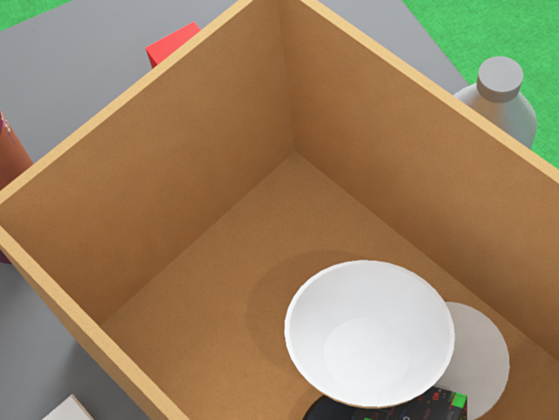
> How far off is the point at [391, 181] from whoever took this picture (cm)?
Approx. 68.1 cm
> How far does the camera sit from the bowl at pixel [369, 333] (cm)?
Approx. 63.6 cm
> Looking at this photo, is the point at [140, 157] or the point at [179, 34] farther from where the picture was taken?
The point at [179, 34]
